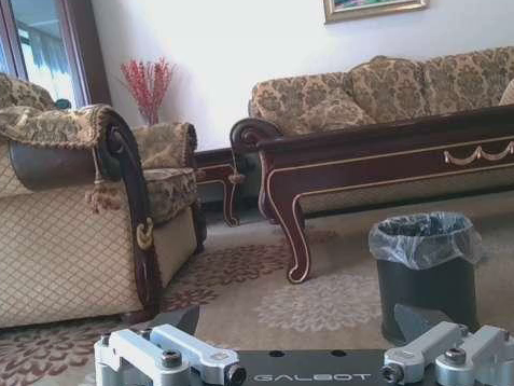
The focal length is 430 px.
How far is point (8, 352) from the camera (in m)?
1.259
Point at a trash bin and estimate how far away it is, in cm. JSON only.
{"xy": [427, 253], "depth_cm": 87.5}
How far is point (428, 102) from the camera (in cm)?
312.2
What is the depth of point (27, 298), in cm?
129.9
